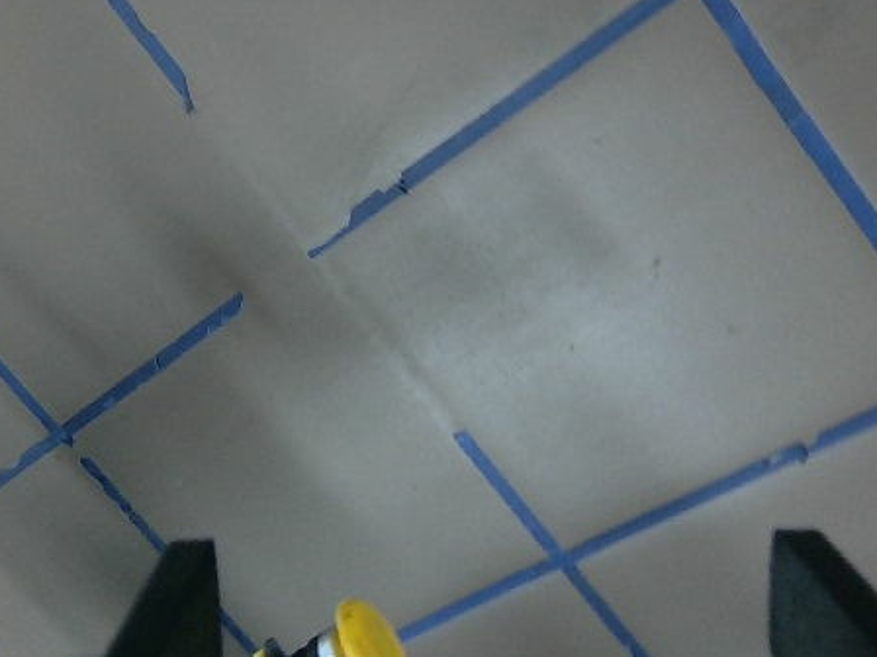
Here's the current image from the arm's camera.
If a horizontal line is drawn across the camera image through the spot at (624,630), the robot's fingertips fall above it.
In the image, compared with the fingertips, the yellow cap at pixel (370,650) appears lower.
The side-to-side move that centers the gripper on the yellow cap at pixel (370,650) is 3.5 cm left.
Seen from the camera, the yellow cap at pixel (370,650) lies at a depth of 40.4 cm.
